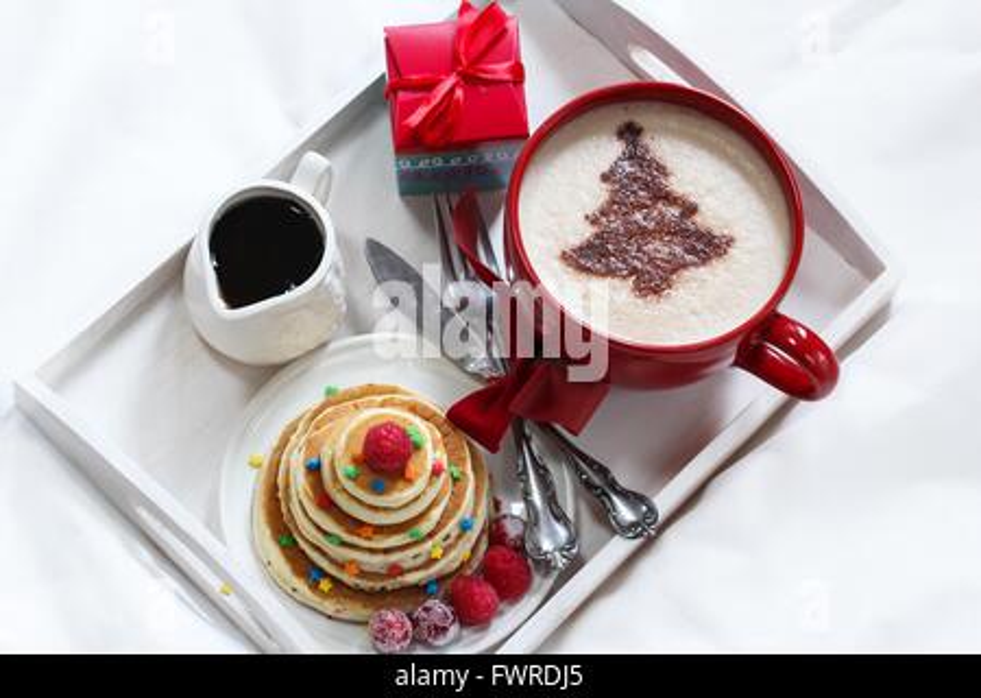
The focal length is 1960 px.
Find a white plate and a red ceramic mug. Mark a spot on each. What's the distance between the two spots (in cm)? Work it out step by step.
White plate: pixel (299, 400), depth ≈ 89.7 cm
Red ceramic mug: pixel (727, 350), depth ≈ 83.3 cm
Gap across the image ≈ 18.9 cm
Depth gap = 89.7 - 83.3 = 6.4 cm
Straight-line distance = √(gap across the image² + depth gap²) = √(18.9² + 6.4²) = 20.0 cm
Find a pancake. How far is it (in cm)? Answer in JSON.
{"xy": [336, 522], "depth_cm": 85.2}
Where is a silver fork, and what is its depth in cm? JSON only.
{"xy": [530, 461], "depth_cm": 88.5}
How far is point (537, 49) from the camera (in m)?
0.956
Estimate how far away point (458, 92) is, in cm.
88.8
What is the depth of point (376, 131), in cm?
93.6
